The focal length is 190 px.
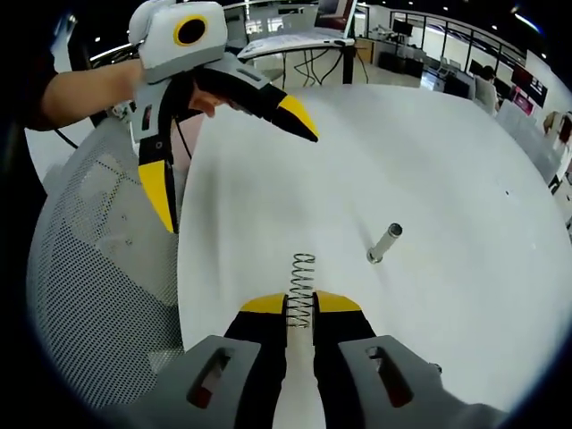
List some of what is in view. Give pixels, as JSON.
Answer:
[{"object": "small wire spring", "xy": [303, 278]}]

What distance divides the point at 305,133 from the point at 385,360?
173 millimetres

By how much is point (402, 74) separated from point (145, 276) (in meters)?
5.497

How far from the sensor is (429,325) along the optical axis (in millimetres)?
125

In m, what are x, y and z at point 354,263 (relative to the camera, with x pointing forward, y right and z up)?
(0.175, 0.060, -0.050)

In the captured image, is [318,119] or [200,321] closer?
[200,321]

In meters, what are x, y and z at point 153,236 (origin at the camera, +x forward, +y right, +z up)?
(0.194, -0.181, -0.032)

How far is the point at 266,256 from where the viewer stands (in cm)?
18.6

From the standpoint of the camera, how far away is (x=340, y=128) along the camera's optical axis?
312 mm

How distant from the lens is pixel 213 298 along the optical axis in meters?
0.162

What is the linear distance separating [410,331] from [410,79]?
5.172m

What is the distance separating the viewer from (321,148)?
0.278 m

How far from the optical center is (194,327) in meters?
0.144

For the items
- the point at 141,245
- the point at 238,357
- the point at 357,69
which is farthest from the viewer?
the point at 357,69

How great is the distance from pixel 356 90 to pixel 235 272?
0.534 meters

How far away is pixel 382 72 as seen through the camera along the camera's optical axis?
3108 millimetres

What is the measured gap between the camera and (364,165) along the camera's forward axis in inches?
9.91

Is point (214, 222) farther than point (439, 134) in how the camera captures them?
No
